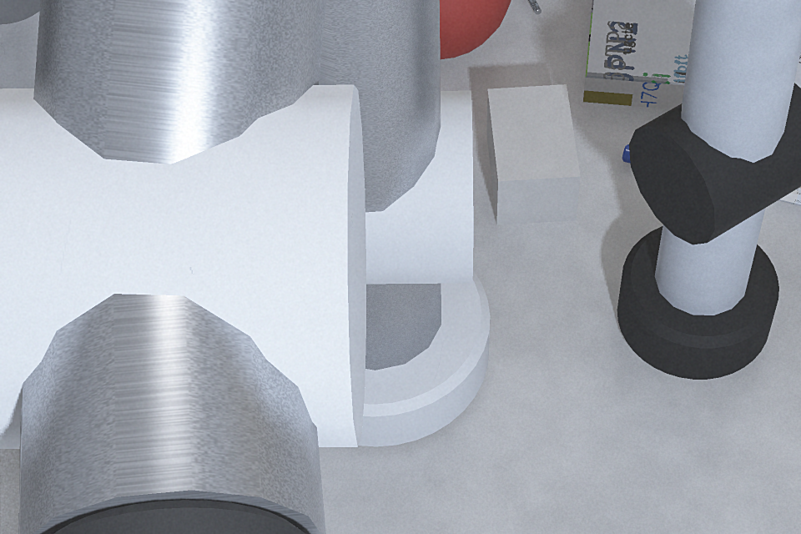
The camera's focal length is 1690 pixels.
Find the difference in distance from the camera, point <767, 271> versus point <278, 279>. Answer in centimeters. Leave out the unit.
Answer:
45.2
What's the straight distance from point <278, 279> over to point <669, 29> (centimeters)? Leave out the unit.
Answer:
60.1
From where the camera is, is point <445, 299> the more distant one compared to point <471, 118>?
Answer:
yes
